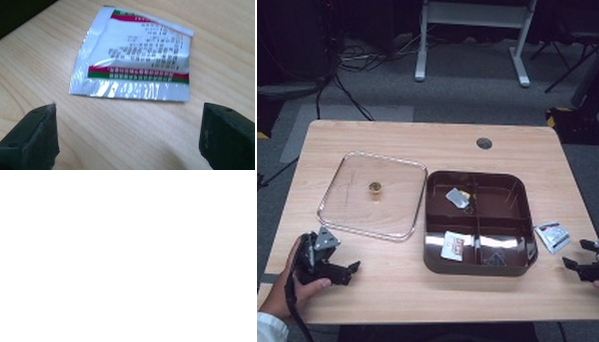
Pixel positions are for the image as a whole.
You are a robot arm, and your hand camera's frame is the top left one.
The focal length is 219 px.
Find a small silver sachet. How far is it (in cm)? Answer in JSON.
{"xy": [134, 56], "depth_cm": 12.7}
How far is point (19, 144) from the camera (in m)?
0.062
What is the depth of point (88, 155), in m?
0.116
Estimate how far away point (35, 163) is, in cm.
6.9
